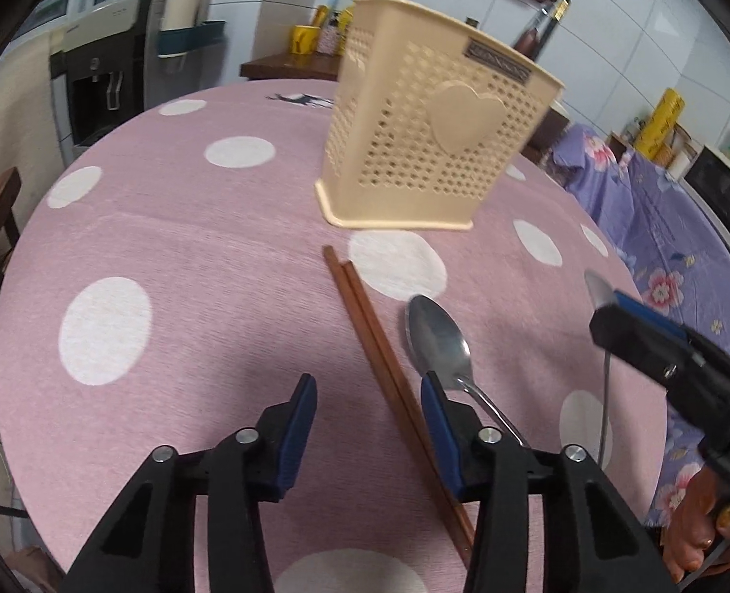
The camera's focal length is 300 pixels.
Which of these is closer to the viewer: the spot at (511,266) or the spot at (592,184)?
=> The spot at (511,266).
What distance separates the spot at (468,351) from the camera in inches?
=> About 6.1 inches.
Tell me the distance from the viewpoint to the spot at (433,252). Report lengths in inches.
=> About 8.4 inches.
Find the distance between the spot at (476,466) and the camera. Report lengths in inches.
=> About 2.6 inches.
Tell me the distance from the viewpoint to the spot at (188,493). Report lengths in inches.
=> About 2.3 inches.
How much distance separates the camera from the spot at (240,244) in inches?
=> About 6.8 inches.
